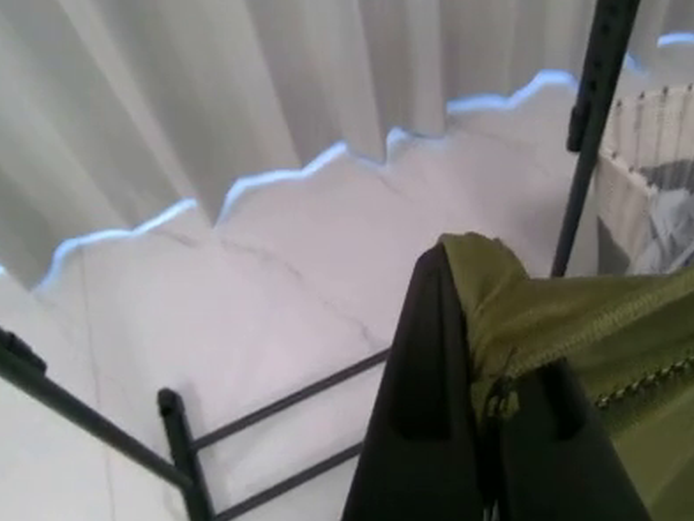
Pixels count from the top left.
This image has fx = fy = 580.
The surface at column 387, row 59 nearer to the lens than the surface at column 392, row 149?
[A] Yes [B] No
A

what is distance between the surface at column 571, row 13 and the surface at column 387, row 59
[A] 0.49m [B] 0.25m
A

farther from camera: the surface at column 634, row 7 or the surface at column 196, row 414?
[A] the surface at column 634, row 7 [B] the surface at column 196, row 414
B

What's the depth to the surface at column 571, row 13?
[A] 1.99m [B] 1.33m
B

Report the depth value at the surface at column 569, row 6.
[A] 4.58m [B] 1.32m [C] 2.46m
B

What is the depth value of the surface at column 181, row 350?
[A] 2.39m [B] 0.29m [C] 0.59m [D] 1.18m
D

